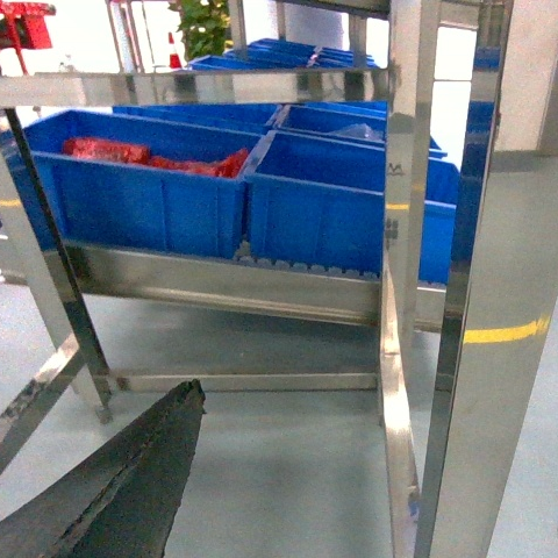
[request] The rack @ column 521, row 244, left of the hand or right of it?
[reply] right
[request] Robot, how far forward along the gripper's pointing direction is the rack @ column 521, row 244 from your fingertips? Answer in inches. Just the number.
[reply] 3.4
